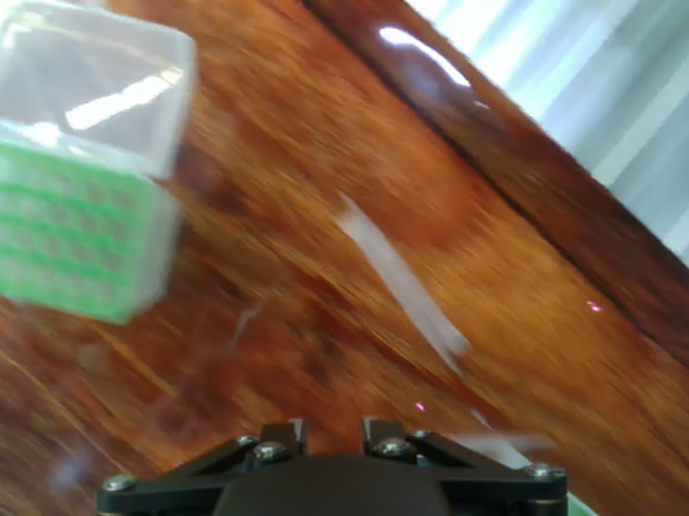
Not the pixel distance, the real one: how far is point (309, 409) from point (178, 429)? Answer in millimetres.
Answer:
104 mm
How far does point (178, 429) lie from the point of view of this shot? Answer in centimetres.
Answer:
51.6 cm
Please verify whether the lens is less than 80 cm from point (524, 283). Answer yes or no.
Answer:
Yes
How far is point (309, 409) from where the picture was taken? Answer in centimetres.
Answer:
52.3 cm
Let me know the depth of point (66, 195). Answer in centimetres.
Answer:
37.7 cm
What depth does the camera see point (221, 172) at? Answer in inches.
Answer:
20.4 in
